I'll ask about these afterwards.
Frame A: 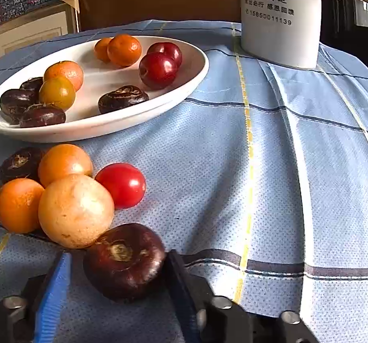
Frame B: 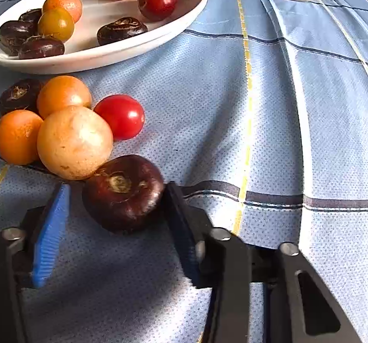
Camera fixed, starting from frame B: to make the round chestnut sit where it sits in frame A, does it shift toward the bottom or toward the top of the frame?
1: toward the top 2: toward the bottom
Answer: 2
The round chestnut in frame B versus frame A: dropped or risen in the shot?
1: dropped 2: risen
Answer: 2
